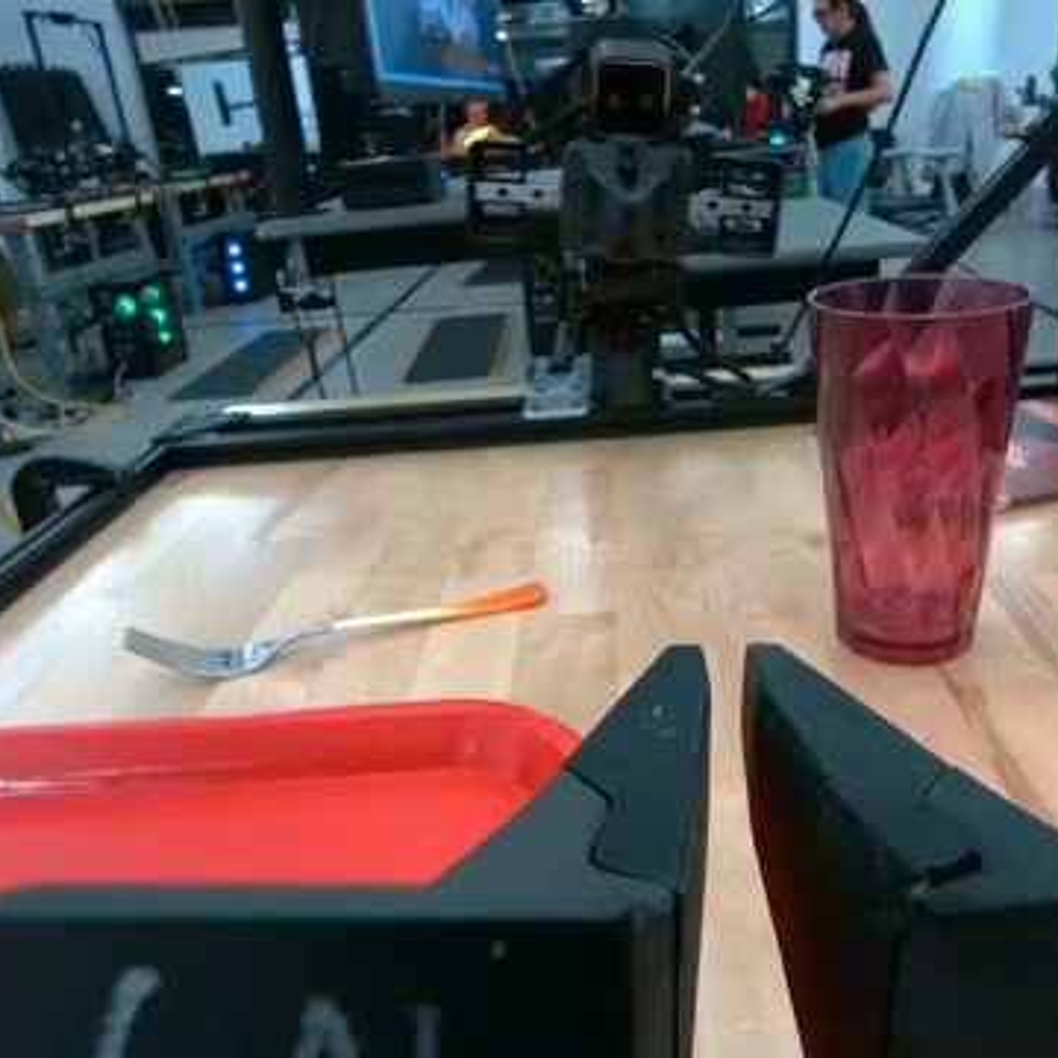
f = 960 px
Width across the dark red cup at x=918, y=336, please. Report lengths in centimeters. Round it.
7 cm

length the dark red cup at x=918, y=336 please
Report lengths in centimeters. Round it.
18 cm

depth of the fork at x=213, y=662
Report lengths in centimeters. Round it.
47 cm

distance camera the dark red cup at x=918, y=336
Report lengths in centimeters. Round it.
37 cm

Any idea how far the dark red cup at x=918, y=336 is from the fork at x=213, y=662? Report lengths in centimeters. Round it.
36 cm

